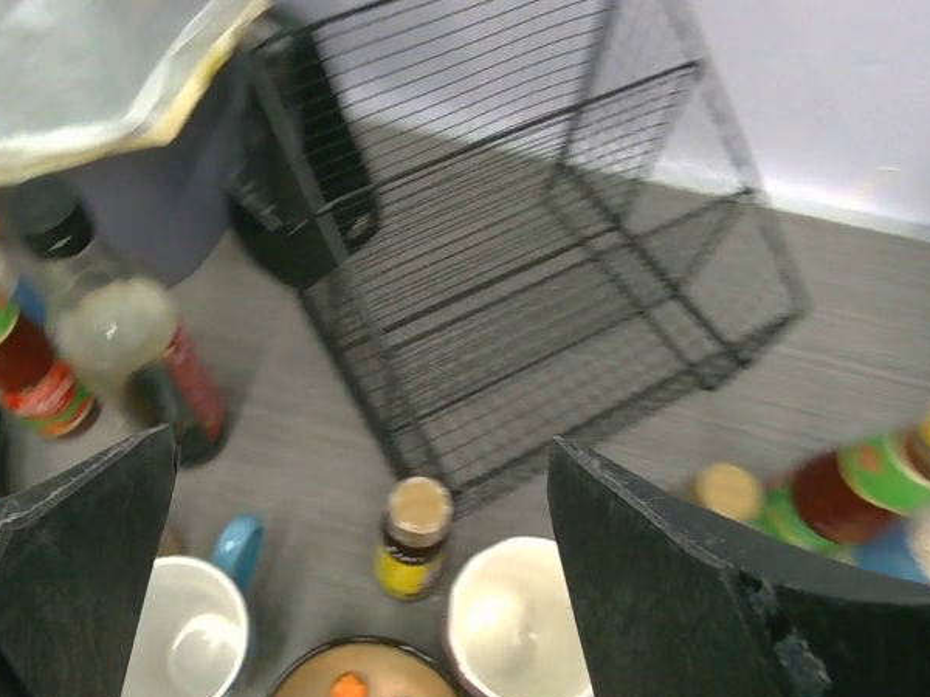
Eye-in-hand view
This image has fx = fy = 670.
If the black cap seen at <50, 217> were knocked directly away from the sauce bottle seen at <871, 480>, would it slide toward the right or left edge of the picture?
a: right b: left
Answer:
b
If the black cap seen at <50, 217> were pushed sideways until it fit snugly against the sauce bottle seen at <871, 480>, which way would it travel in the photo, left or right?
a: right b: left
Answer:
a
